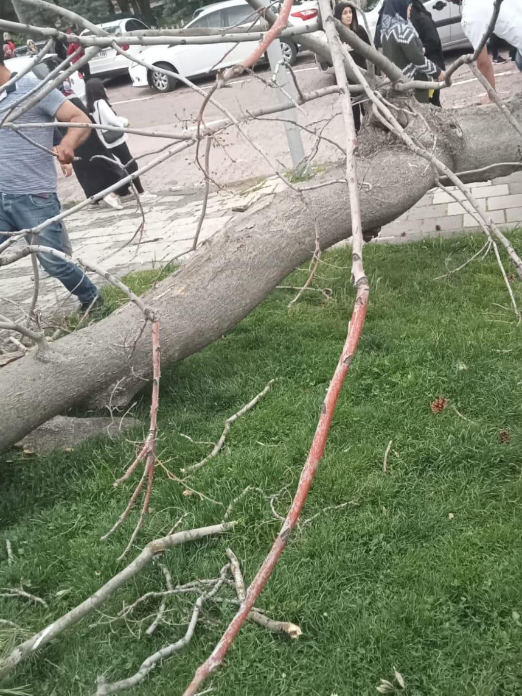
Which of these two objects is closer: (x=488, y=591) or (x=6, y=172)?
(x=488, y=591)

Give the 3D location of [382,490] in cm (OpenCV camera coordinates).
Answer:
(51, 60, 300)

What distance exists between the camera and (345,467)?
3.14 m

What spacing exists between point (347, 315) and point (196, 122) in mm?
2468

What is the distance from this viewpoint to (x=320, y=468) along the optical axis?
3.17 meters

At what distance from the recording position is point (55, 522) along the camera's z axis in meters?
3.25

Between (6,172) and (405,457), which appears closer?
(405,457)

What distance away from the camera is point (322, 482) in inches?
121

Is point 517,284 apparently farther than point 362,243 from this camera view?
Yes

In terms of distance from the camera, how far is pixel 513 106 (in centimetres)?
511

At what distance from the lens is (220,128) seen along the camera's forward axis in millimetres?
2626

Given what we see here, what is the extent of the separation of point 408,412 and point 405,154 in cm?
188

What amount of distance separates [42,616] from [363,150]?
3.38 m

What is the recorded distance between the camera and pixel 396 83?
3343mm

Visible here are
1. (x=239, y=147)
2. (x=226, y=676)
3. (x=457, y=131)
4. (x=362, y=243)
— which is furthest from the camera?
(x=239, y=147)

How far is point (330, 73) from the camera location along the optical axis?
1127 cm

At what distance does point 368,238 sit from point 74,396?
234 cm

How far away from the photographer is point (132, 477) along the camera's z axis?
347cm

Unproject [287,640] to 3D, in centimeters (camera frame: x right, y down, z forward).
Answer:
(9, 100, 248)

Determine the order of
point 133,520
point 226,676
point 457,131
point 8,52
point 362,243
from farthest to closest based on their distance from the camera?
point 8,52 → point 457,131 → point 133,520 → point 226,676 → point 362,243

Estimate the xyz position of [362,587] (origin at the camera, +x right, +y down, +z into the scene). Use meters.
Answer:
(0.37, 0.87, 2.60)

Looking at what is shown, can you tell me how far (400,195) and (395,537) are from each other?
2.38 metres

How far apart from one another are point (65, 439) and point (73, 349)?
0.50 meters
